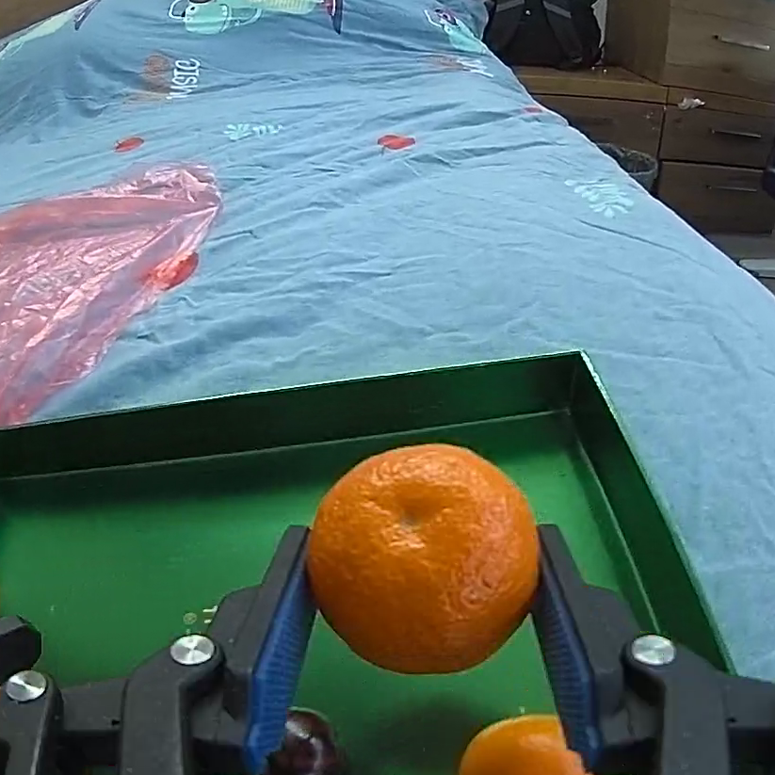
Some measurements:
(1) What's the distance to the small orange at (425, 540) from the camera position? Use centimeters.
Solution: 9.4 cm.
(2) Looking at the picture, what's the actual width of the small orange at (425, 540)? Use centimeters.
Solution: 4.1 cm.
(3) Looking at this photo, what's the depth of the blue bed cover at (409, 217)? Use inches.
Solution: 16.3 in.
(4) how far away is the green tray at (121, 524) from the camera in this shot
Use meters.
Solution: 0.213 m.
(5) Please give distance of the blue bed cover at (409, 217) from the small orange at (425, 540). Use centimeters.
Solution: 35.3 cm.
